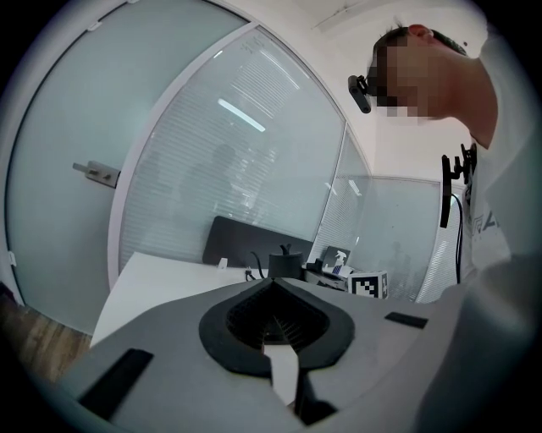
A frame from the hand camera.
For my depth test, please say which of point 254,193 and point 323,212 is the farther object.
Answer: Point 323,212.
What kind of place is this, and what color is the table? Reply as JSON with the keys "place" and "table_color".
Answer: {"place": "indoor room with glass partitions", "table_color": "white"}
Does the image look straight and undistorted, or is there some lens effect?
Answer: Strong fisheye distortion with dark corners
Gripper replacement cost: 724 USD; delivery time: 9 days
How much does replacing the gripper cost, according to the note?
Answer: 724 USD
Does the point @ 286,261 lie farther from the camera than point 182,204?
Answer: Nope.
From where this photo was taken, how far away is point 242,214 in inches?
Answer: ~26 in.
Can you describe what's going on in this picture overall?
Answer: A wide fisheye view shows a person in a light top, with a device worn at eye level and their face pixelated, leaning in on the right side of a room. Behind the dark gripper parts in the foreground is a white table holding a dark flat panel, a black-and-white patterned marker and some other small items. Frosted glass panels and a door with a metal handle fill the left and back.
